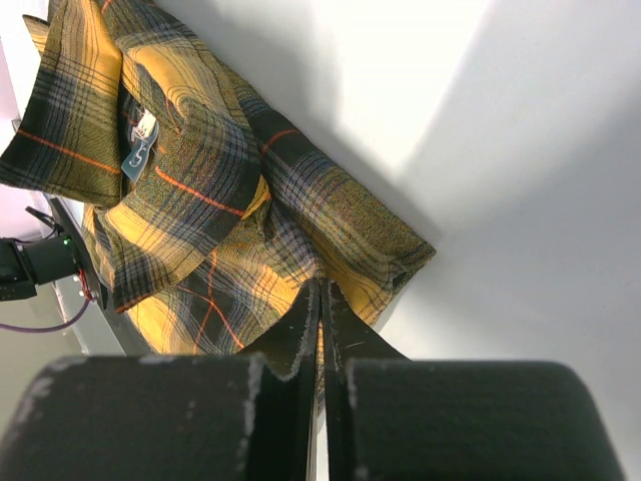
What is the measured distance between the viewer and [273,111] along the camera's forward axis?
0.539 ft

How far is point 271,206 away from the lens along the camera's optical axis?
0.512 ft

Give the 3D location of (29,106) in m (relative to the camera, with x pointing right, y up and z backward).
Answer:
(-0.160, 0.074, -0.209)

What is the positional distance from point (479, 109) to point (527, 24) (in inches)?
0.88

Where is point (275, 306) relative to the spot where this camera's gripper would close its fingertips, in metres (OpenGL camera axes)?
(-0.020, -0.010, -0.018)

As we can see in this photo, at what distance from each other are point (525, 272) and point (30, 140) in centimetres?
24.8

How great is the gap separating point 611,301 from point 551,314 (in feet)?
0.05

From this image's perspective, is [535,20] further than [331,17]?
No

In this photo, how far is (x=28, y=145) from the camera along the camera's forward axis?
0.689ft

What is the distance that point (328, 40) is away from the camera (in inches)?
5.55

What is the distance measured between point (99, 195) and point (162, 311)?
0.276ft

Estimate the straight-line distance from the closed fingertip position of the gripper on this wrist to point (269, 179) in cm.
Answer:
4.6

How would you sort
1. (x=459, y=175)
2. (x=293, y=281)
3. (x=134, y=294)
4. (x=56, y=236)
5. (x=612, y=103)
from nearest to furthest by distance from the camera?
(x=612, y=103) < (x=459, y=175) < (x=293, y=281) < (x=134, y=294) < (x=56, y=236)

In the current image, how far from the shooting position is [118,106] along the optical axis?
21.2 centimetres

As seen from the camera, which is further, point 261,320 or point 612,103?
point 261,320

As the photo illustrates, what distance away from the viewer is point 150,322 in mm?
274

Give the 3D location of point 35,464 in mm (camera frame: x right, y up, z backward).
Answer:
(-22, -17, -29)

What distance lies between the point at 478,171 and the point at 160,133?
0.508ft

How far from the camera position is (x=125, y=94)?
0.21 metres

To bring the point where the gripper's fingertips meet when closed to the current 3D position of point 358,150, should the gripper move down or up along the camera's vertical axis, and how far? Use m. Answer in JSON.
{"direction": "up", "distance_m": 0.051}

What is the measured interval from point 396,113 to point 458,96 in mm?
23

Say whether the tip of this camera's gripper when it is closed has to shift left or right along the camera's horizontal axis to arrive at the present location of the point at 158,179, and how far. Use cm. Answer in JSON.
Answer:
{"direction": "left", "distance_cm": 5.8}

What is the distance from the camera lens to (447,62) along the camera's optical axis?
0.11 m

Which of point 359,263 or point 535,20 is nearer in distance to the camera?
point 535,20

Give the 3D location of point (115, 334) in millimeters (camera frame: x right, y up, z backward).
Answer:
(-342, -148, -635)

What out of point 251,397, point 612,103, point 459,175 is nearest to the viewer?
point 251,397

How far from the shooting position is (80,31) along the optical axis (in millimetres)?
200
